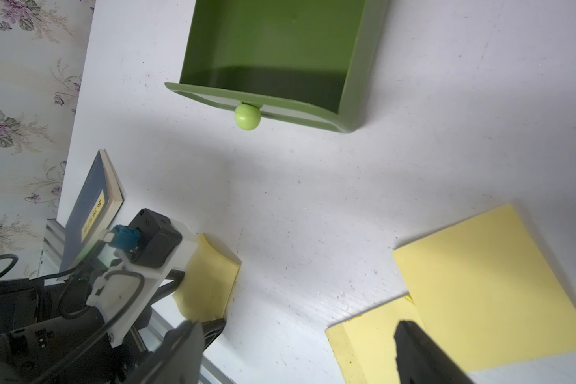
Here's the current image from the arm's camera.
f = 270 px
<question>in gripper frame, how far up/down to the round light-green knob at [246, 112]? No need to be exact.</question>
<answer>up: 4 cm</answer>
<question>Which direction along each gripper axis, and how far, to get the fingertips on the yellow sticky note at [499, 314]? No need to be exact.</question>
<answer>right: 12 cm / down: 5 cm / forward: 5 cm</answer>
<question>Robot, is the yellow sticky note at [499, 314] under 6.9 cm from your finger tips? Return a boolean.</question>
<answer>false</answer>
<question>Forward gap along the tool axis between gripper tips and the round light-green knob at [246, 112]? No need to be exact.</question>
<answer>17 cm</answer>
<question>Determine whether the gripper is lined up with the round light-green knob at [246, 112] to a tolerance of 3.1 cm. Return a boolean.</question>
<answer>false</answer>
